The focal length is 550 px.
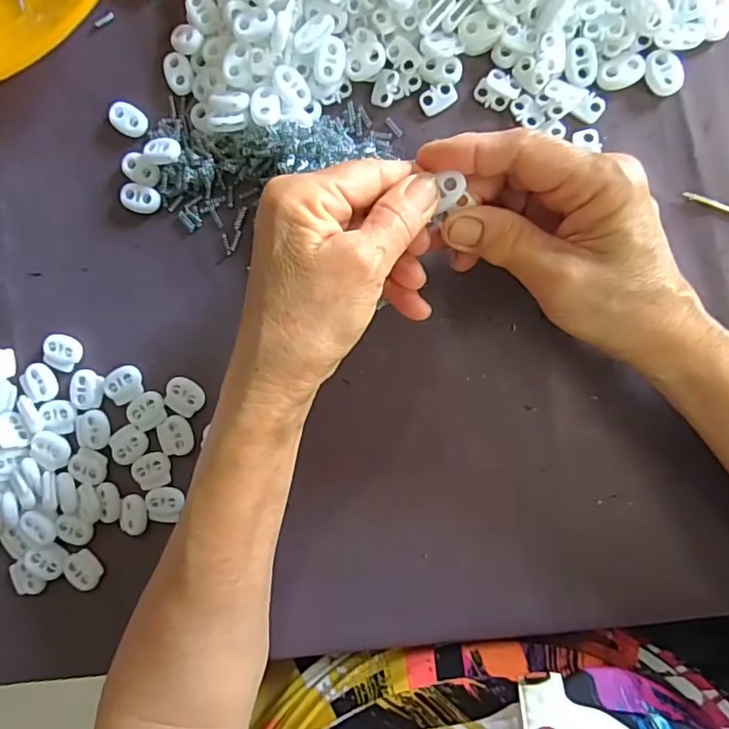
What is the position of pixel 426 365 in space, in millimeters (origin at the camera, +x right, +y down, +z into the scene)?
(33, 0, 295)

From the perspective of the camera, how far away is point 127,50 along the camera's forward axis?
0.994ft

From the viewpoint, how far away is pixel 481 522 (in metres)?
0.295

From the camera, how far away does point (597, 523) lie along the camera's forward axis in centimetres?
28.9

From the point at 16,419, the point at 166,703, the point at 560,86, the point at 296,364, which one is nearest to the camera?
the point at 296,364

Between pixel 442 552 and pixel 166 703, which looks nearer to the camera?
pixel 166 703

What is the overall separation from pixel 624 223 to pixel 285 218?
127mm

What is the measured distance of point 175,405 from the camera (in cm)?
30.2

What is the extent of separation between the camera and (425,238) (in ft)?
0.800

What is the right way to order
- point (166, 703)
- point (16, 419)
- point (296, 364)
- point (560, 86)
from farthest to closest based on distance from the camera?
point (16, 419)
point (560, 86)
point (166, 703)
point (296, 364)

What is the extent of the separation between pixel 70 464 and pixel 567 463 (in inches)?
10.60

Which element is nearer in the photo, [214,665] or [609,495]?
[214,665]

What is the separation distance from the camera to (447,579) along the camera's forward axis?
0.974ft

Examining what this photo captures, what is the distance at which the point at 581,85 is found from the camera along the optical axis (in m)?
0.280

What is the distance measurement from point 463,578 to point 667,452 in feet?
0.400

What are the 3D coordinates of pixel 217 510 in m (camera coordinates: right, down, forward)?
(-0.060, 0.060, 0.226)

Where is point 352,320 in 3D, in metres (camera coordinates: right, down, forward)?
(-0.005, -0.016, 0.205)

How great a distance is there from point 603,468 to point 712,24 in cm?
22.2

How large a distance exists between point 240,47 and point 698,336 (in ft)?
0.826

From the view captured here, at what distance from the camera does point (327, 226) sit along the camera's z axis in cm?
20.8

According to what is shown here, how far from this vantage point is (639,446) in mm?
289

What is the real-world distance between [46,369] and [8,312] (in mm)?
42

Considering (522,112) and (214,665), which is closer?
(214,665)
